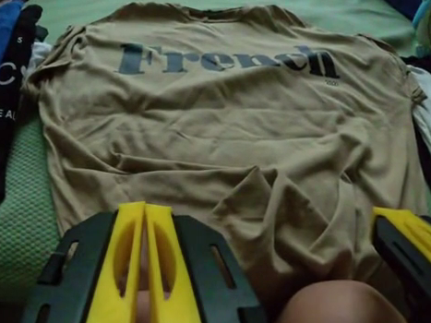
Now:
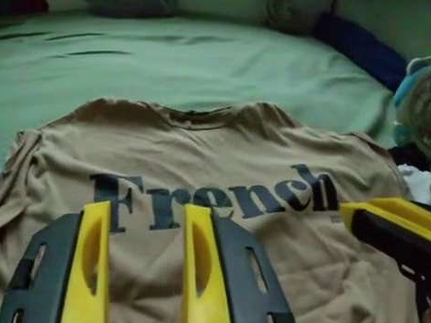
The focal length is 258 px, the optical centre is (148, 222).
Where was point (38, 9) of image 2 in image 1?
out of view
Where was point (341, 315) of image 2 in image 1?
[331, 140]
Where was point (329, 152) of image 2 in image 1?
[333, 42]
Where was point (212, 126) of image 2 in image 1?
[226, 21]
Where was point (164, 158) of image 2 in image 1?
[181, 36]
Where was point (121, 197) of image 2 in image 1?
[143, 56]
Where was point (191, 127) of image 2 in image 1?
[207, 21]
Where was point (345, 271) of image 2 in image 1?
[339, 118]
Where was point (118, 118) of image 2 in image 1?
[147, 16]
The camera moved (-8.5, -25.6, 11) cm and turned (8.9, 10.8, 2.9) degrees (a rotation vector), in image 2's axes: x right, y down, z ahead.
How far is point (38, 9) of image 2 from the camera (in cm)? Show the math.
Same point in image 1: out of view, so can't triangulate
Estimated depth ≈ 142.3 cm
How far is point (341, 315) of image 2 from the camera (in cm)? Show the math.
Same point in image 1: (331, 140)
Lens distortion: too large to triangulate
Estimated depth ≈ 35.3 cm
